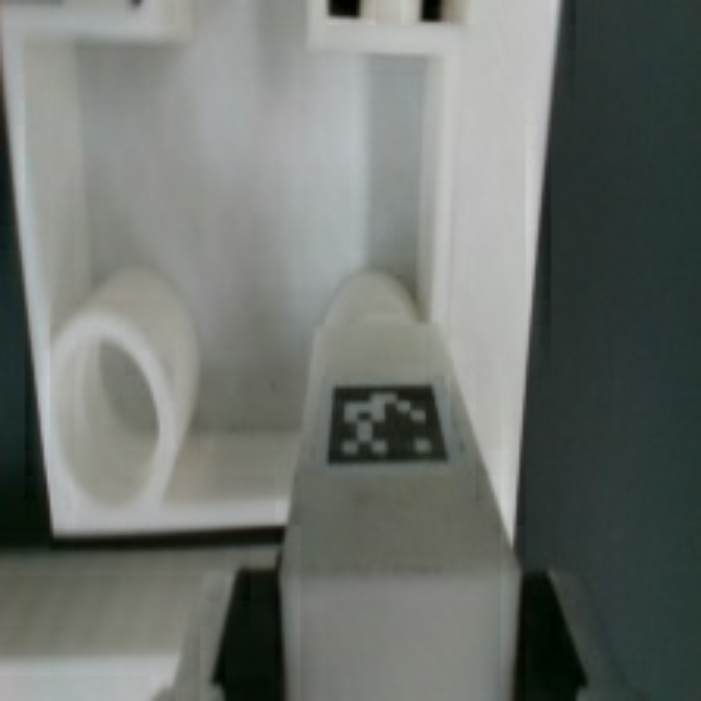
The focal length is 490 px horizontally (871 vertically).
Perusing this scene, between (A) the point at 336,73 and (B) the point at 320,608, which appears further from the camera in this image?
(A) the point at 336,73

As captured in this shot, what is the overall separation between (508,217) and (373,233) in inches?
1.62

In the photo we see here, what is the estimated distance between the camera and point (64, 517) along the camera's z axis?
13.0cm

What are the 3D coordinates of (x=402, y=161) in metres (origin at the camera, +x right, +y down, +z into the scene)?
(0.013, -0.030, 0.143)

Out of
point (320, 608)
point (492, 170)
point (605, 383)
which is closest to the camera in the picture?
point (320, 608)

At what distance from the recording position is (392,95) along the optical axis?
139 mm

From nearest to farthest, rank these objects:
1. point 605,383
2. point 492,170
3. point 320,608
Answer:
1. point 320,608
2. point 492,170
3. point 605,383

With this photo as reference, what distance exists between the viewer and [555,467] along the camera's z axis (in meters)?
0.165

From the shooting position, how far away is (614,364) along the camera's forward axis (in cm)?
15.9

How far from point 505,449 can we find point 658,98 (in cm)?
7.6

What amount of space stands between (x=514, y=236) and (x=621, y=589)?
10.0 cm

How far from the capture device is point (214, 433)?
155 millimetres

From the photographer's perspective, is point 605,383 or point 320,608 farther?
point 605,383

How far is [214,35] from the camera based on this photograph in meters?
0.134

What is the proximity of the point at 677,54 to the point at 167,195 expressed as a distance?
0.487 feet

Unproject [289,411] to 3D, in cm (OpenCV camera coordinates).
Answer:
(-2.1, 1.2, 15.5)

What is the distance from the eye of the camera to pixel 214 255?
145mm

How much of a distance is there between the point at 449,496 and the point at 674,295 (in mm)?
121

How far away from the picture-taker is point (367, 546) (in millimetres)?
68

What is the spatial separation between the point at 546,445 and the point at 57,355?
0.470ft

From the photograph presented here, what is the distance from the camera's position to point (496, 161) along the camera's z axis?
4.62 inches

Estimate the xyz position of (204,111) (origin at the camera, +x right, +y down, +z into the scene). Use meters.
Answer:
(-0.042, -0.037, 0.138)

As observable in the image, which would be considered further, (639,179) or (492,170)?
(639,179)
